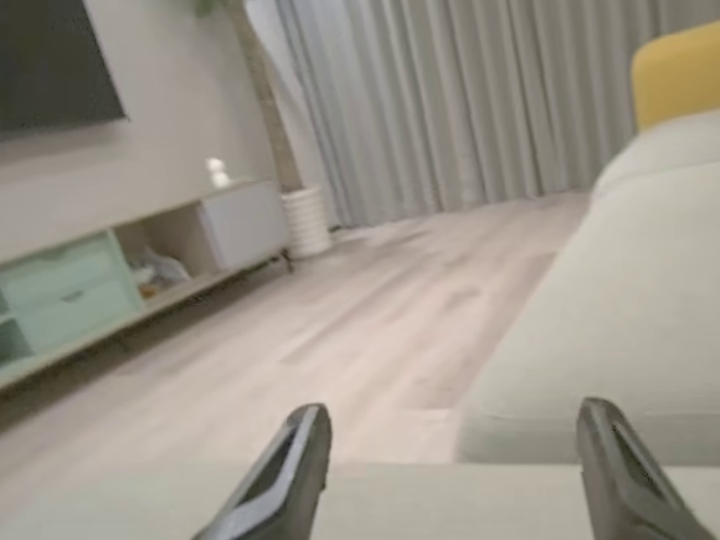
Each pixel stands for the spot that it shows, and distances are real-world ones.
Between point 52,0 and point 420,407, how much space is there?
7.409 feet

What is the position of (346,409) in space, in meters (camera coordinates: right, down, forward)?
(-0.033, 0.334, 1.458)

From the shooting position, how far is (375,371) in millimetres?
1633

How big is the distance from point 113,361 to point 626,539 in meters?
2.640

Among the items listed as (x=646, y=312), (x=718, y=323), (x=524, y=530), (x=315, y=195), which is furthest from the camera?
(x=315, y=195)

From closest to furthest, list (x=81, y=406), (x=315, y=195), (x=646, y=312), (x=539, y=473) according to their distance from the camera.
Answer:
(x=539, y=473), (x=646, y=312), (x=81, y=406), (x=315, y=195)

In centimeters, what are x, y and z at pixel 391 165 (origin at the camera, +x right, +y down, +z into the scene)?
(21.1, -64.6, 404.4)

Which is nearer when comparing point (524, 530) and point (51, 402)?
point (524, 530)

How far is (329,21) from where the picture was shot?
3957 millimetres

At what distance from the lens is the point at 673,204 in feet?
3.255

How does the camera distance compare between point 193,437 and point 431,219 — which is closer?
point 193,437

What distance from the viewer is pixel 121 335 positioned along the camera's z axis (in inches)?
108.12

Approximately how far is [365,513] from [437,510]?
0.049 meters

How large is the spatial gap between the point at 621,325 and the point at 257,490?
0.560 meters

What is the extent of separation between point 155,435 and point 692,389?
1481 mm

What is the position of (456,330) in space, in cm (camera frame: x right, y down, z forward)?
(28.0, 17.7, 177.2)

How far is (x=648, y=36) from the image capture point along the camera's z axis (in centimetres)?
319.0

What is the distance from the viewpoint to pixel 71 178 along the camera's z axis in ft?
8.807

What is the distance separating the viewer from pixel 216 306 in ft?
9.729

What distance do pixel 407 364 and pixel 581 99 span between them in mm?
2420

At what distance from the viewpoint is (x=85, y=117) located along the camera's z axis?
2.691m

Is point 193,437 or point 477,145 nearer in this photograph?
point 193,437

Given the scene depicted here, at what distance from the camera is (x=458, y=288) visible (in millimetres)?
2185
